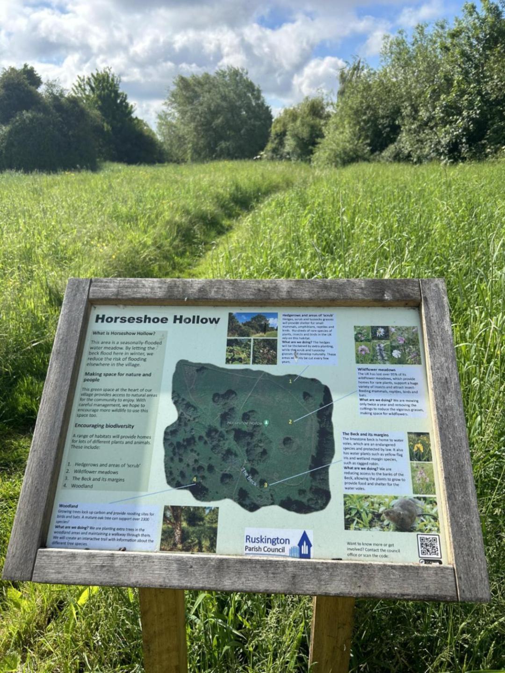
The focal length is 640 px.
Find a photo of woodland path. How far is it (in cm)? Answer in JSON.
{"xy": [189, 529], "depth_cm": 100.9}
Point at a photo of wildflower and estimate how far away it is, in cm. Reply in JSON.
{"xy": [386, 345], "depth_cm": 112.2}
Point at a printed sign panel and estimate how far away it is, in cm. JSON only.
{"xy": [252, 434], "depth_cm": 107.2}
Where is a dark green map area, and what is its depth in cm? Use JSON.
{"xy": [249, 438], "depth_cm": 107.0}
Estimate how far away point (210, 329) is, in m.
1.16
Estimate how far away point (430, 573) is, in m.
0.95
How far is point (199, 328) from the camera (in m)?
1.17
